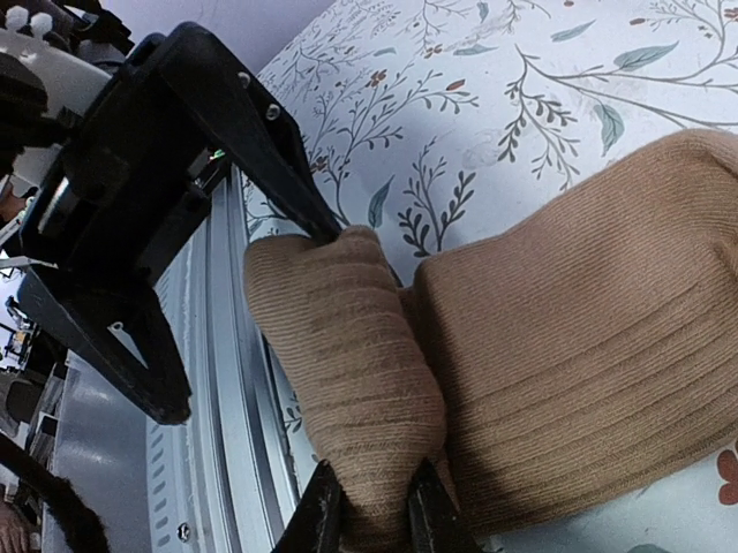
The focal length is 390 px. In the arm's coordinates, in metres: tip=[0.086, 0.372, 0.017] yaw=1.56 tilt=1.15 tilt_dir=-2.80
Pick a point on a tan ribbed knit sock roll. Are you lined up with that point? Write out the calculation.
Tan ribbed knit sock roll: pixel (324, 304)
Where the gripper would land if lowered straight down: (376, 474)
Error right in the picture ≈ 0.004 m
Error up in the picture ≈ 0.039 m
Picture right, in the arm's axes = (cos(yaw), sin(yaw)) = (cos(1.56), sin(1.56)) = (0.011, 1.000)
Picture up, in the arm's axes = (-sin(yaw), cos(yaw)) = (-1.000, 0.011)
Move = error right × picture right + error up × picture up = 0.004 × (0.011, 1.000) + 0.039 × (-1.000, 0.011) = (-0.039, 0.004) m
Target = tip + move = (0.086, 0.372) + (-0.039, 0.004) = (0.047, 0.376) m
Length of the move = √((-0.039)² + 0.004²) = 0.039 m
Lined up (within 0.02 m)? 0.039 ≥ 0.02, so no
